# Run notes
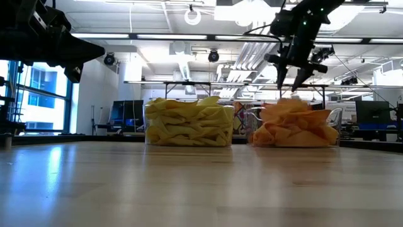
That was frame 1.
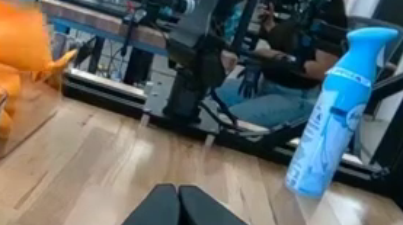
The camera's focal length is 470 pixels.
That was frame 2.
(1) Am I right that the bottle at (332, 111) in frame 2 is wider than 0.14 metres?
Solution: No.
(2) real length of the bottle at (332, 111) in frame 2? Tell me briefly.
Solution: Maybe 0.245 metres.
